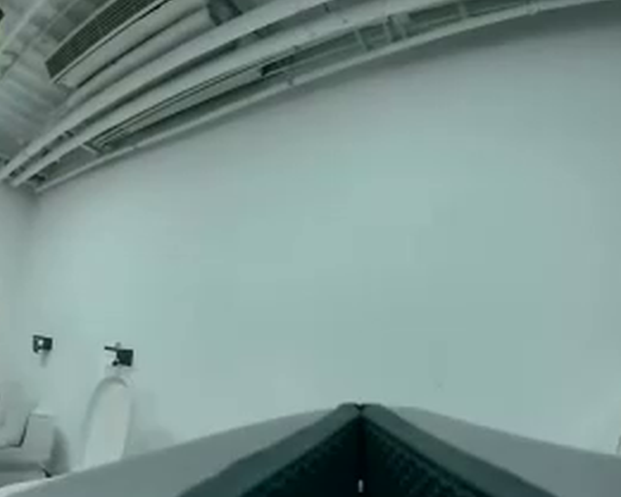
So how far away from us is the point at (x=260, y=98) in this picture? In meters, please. 1.981 meters
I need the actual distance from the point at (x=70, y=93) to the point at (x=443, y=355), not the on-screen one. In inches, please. 112.9 inches
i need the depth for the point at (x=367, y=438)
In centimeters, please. 9.9 centimeters
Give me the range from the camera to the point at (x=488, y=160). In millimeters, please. 1254 millimeters
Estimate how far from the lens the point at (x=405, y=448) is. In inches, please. 3.3 inches
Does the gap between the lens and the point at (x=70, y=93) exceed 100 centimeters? Yes
